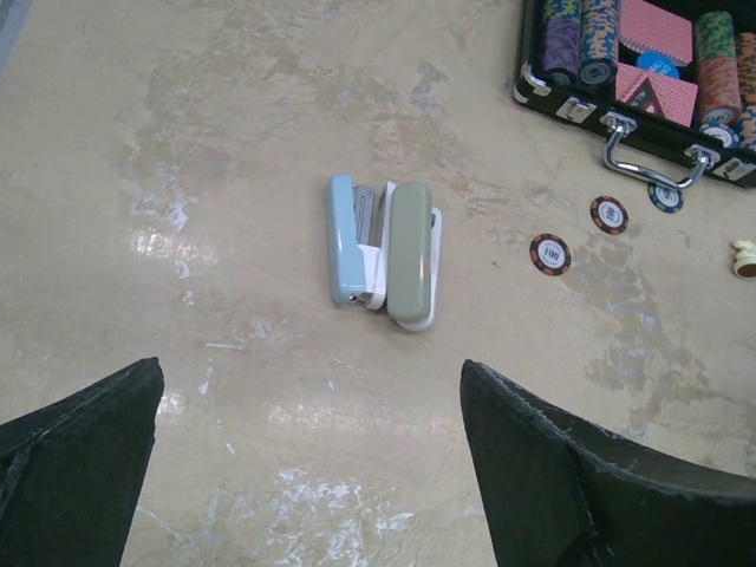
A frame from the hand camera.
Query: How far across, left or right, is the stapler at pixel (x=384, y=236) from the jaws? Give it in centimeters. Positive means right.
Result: +4.3
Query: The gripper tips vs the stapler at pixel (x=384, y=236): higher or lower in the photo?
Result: Lower
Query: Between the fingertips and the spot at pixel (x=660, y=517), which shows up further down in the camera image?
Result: The spot at pixel (x=660, y=517)
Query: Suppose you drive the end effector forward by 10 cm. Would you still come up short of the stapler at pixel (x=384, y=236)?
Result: Yes
